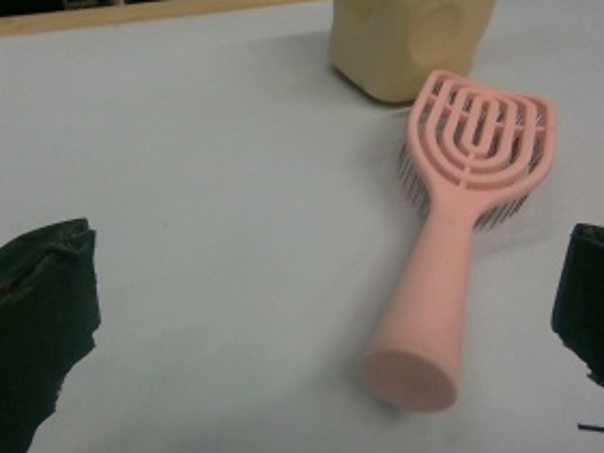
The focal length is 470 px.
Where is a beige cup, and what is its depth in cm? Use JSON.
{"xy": [413, 9], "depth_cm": 26.5}
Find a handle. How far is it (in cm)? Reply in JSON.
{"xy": [413, 359], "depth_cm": 14.5}
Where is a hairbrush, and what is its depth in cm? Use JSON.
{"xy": [480, 134], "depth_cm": 24.5}
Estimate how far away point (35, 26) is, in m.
0.424
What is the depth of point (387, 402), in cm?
16.8
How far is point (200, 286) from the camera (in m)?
0.201
